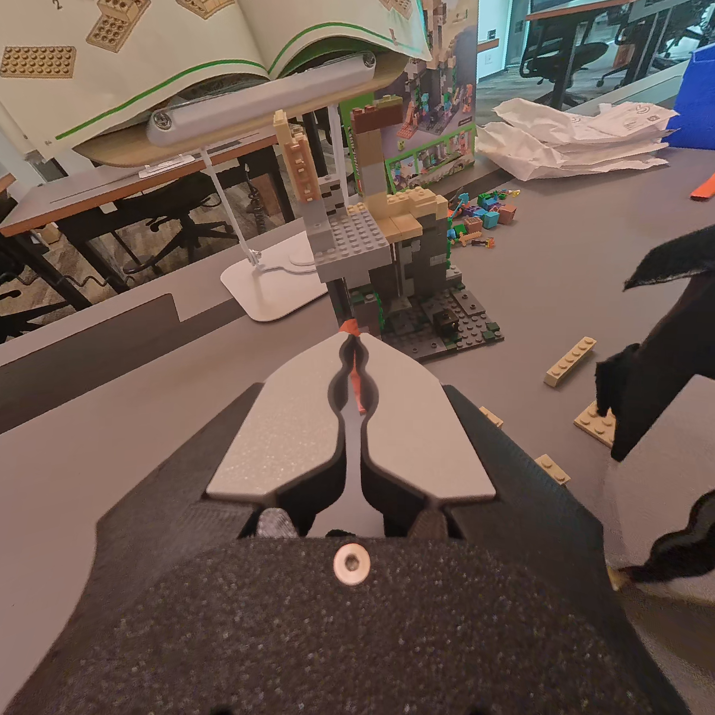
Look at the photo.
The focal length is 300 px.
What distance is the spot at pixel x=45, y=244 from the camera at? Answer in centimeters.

approximately 299.9 centimeters

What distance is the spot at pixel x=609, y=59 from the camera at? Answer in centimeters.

approximately 364.9 centimeters

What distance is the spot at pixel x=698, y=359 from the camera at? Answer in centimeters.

approximately 9.1 centimeters

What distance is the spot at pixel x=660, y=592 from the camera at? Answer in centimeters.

approximately 12.4 centimeters

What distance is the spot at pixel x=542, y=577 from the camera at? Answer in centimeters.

approximately 5.2 centimeters

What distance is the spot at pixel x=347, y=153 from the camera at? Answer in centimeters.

approximately 304.9 centimeters

